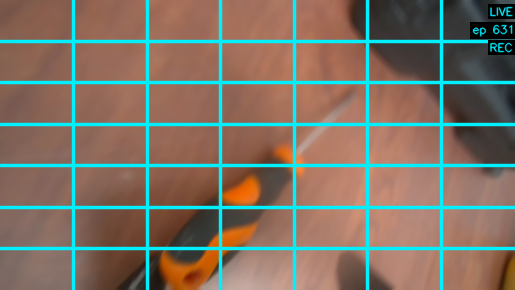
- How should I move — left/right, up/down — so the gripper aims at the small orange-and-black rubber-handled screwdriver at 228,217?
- left 0.01 m, then up 0.02 m
